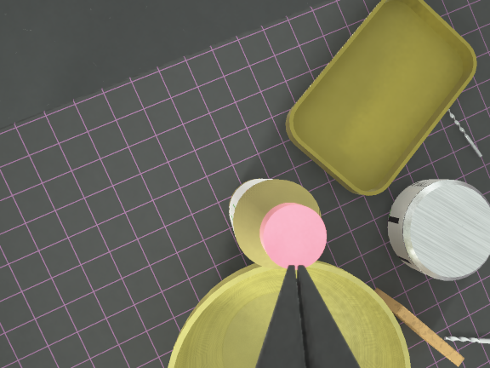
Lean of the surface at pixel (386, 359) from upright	20°
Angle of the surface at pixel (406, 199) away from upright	0°
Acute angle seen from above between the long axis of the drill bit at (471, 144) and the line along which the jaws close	52°
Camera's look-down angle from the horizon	85°
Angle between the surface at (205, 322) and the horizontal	46°
